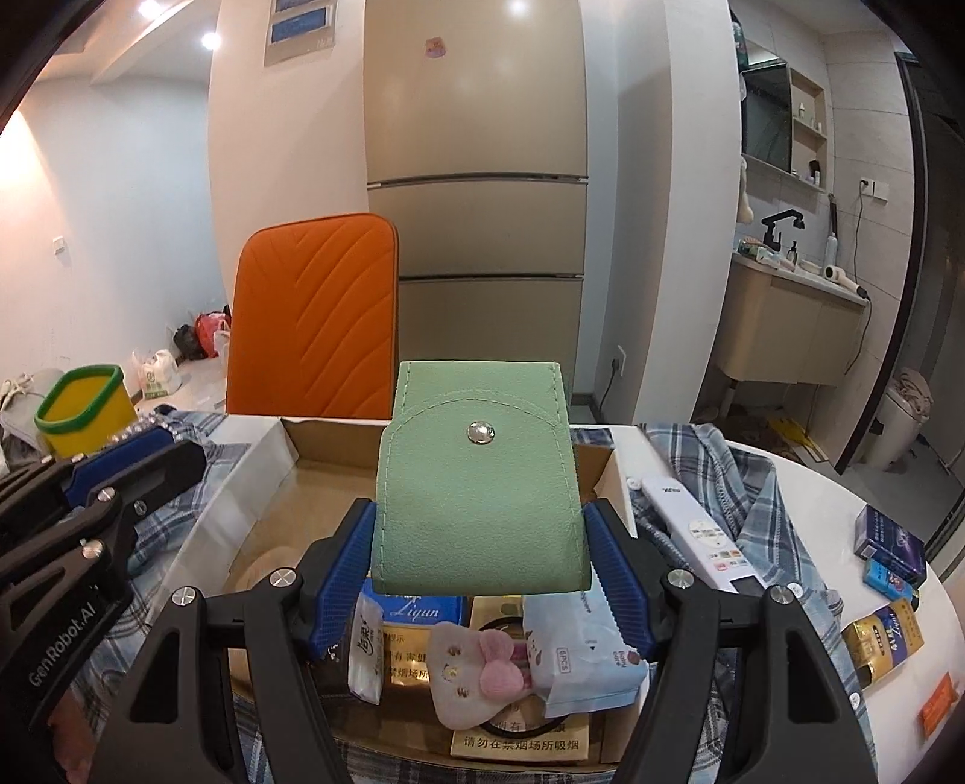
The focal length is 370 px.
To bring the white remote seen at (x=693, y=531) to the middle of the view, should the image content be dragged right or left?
left

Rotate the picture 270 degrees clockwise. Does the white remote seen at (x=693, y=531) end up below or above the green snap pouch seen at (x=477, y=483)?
above

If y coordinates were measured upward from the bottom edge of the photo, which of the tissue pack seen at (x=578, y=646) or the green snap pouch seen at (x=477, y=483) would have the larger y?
the green snap pouch

